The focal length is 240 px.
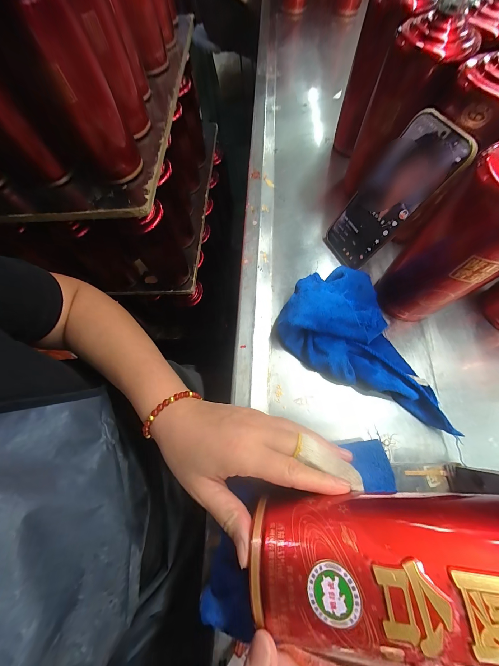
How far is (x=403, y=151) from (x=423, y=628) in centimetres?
36.6

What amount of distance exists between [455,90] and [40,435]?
45.2cm

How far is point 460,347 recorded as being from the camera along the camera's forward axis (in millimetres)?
290

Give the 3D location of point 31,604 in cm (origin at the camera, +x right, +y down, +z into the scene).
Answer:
(-13.7, 17.1, 15.1)

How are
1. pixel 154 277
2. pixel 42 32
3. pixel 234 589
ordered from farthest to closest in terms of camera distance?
pixel 154 277
pixel 42 32
pixel 234 589

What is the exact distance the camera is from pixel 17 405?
0.17m

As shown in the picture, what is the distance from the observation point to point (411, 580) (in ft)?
0.41

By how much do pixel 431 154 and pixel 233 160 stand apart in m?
0.60

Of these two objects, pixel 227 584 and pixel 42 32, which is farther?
pixel 42 32

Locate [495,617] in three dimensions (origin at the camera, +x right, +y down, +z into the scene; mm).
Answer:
(113, 131, 110)

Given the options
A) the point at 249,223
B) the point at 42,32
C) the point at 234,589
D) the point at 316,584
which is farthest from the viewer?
the point at 249,223

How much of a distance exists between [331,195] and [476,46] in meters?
0.19

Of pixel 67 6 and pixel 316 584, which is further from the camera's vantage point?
pixel 67 6

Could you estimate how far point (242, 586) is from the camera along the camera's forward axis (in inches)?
7.22

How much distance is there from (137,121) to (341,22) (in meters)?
0.58

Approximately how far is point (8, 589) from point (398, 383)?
337 mm

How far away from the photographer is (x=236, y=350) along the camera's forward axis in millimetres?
297

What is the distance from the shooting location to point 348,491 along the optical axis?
0.17 meters

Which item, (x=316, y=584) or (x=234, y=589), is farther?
(x=234, y=589)

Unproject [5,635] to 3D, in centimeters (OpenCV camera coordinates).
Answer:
(-14.2, 17.6, 14.0)

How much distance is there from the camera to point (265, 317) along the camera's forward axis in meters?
0.32

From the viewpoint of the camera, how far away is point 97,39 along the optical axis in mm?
271

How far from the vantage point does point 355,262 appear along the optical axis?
1.058 ft
